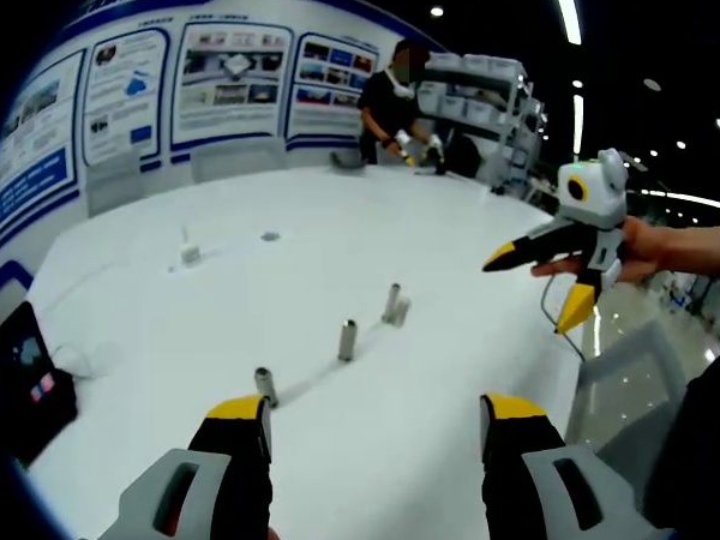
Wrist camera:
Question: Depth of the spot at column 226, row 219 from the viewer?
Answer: 54.5 cm

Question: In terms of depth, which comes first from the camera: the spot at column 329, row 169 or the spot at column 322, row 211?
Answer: the spot at column 322, row 211

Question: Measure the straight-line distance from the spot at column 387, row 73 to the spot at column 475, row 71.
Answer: 119.3 cm

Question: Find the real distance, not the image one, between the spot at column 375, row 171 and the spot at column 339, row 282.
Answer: 96.9 cm

